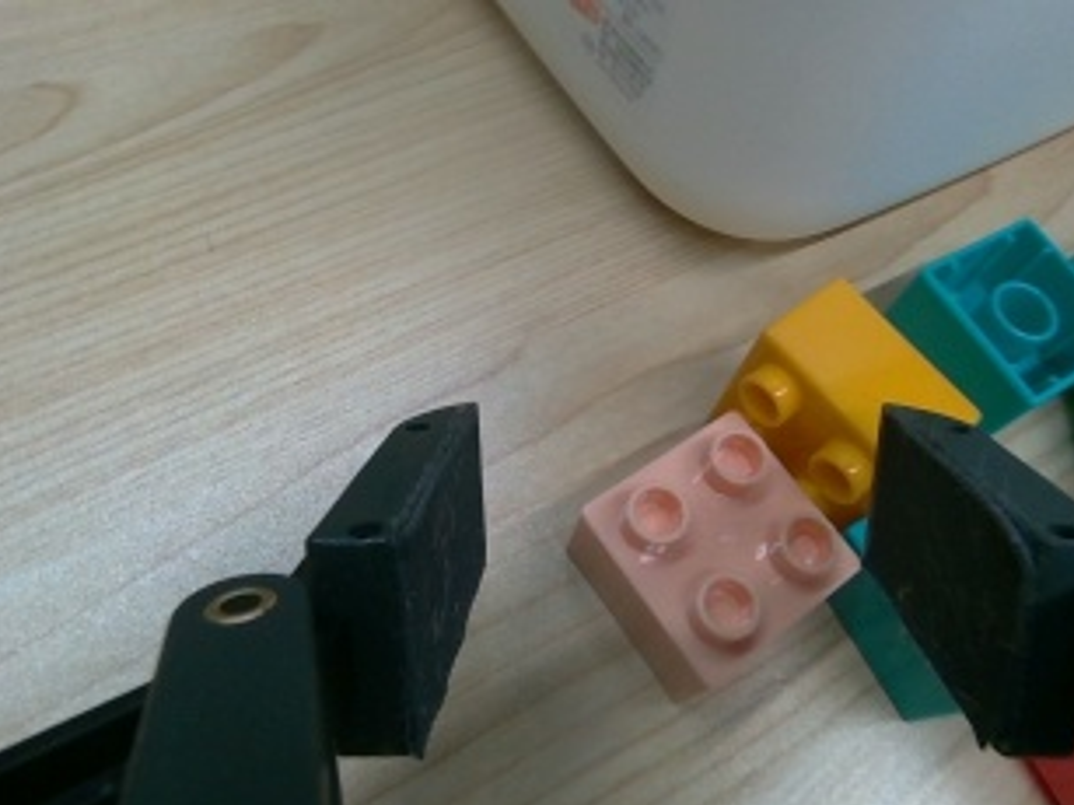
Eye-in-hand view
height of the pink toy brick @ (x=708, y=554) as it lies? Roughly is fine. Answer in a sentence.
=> Its top is 2cm up.
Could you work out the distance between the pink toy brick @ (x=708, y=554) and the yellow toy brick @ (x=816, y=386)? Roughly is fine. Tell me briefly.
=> Somewhere around 3cm.
